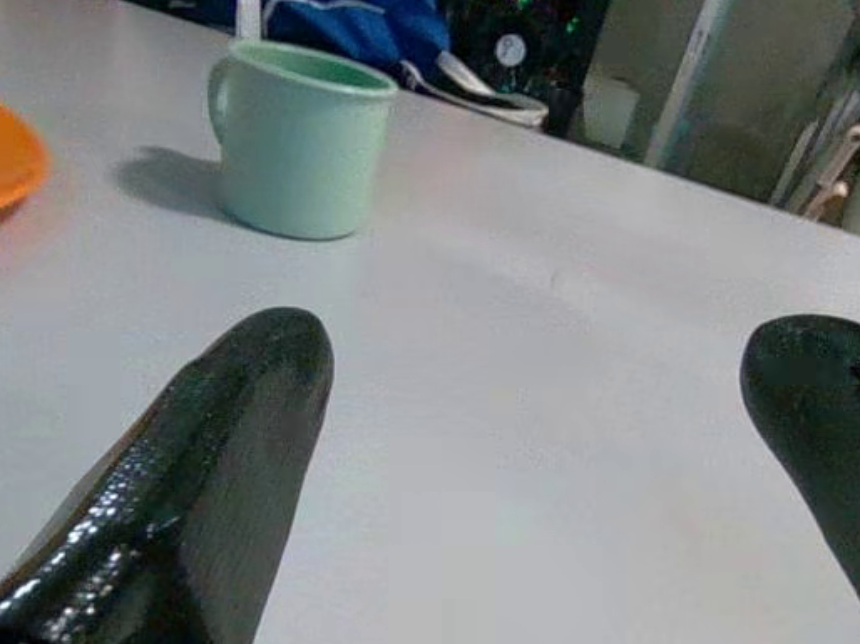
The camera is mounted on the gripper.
Q: How wide does the hand have to open to take the mug in m?
A: 0.084
